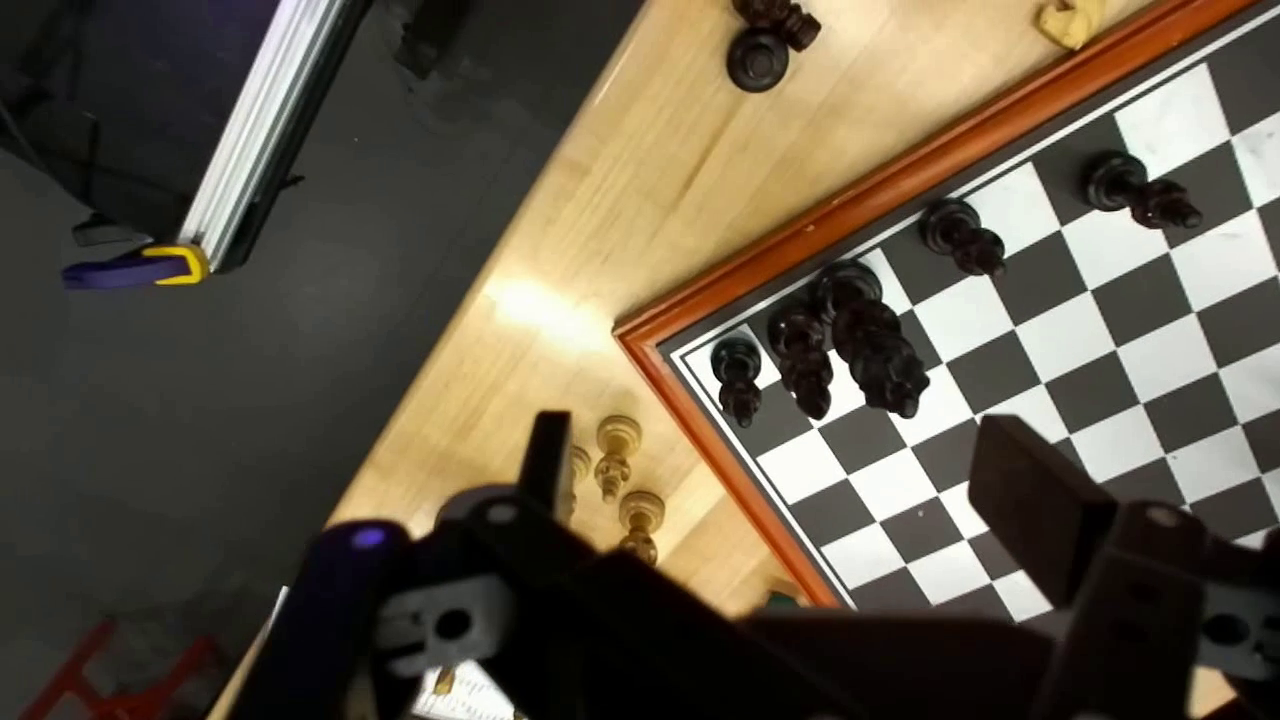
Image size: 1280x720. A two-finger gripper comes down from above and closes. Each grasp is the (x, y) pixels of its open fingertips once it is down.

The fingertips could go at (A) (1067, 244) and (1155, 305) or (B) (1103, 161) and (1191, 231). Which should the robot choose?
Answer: B

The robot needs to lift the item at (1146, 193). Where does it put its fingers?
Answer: [[1079, 200], [1215, 198]]

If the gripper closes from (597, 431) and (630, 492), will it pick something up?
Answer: Yes

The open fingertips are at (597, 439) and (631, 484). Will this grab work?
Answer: Yes

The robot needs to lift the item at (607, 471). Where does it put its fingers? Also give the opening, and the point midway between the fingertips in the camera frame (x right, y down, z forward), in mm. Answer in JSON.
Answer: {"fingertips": [[585, 471], [645, 455]], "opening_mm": 38, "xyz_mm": [-15, 60, 427]}

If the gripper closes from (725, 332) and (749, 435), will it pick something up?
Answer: Yes

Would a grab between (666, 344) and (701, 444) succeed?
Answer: No

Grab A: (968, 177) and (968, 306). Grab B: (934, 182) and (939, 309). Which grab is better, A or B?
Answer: A

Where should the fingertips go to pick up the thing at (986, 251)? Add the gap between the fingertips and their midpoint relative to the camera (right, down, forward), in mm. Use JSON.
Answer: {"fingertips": [[930, 199], [1009, 284]], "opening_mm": 58, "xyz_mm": [151, -54, 335]}

